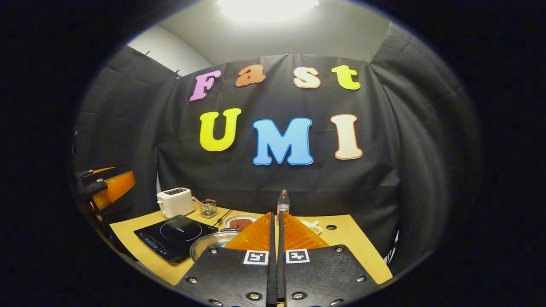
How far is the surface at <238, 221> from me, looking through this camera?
617 mm
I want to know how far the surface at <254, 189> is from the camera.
815 mm
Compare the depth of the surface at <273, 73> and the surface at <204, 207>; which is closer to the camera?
The surface at <204, 207>
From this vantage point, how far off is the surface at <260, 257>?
60 mm
